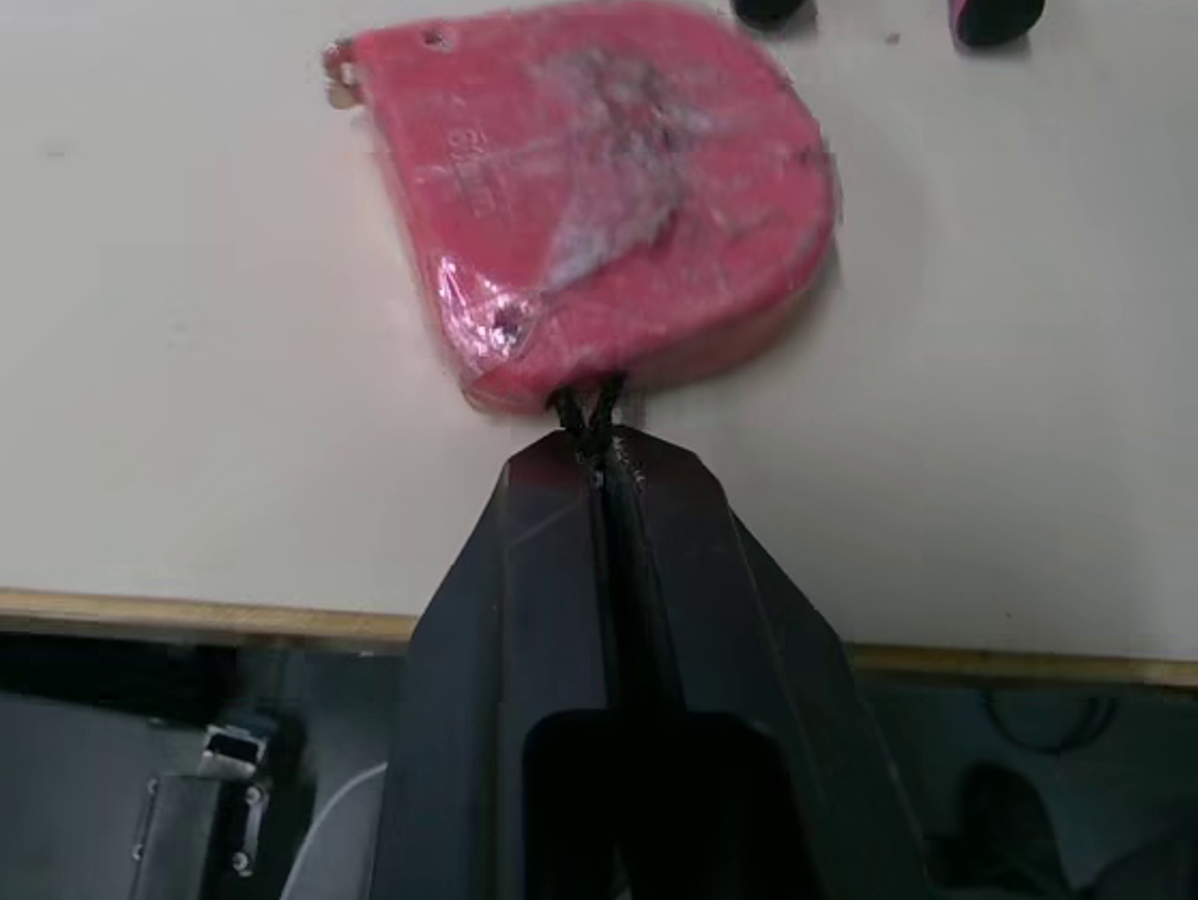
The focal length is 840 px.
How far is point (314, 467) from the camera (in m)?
0.101
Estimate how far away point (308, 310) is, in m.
0.110
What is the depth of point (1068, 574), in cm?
10.1
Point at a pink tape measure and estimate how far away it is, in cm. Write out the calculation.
Location: (597, 179)
Opposite edges: (403, 233), (822, 138)
Apparent size = sqrt((822 - 403)^2 + (233 - 138)^2) = 430 px
Actual size: about 5.6 cm
Depth = focal length * actual size / apparent size = 840 * 5.6 / 430 = 10.9 cm
